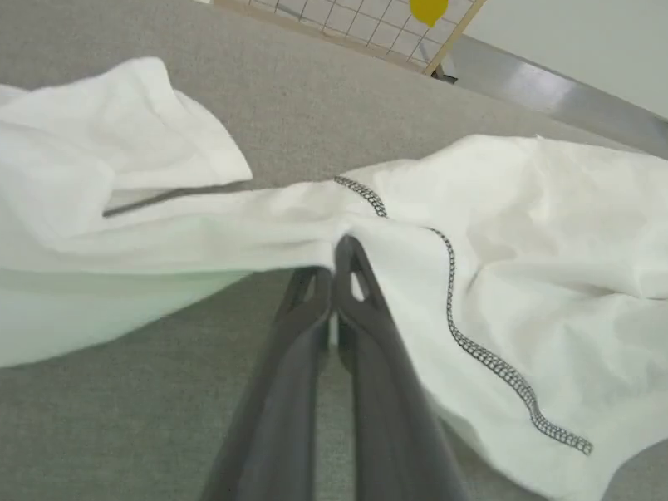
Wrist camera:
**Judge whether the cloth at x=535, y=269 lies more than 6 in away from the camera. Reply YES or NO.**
YES

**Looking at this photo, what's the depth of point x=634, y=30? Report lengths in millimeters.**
About 1005 mm

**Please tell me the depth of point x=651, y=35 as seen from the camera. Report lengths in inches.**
About 40.1 in

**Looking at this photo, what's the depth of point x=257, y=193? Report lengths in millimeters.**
About 186 mm

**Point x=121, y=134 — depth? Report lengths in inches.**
About 7.1 in

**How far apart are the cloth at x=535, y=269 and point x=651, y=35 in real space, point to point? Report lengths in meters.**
About 1.205 m

